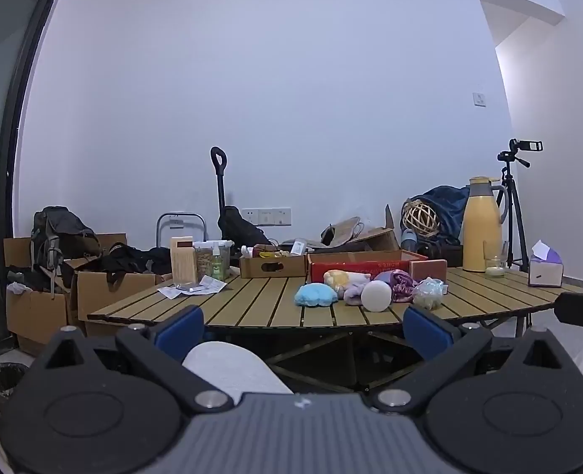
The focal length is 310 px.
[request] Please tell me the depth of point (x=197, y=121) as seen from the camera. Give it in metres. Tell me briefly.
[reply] Somewhere near 1.63 m.
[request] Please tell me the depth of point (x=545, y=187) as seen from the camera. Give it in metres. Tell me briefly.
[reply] The depth is 2.15 m.
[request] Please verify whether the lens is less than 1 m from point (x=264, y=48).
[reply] nope
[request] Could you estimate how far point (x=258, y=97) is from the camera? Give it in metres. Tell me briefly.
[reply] I'd estimate 1.61 m.
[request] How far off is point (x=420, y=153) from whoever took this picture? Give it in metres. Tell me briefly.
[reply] 1.56 m or so.
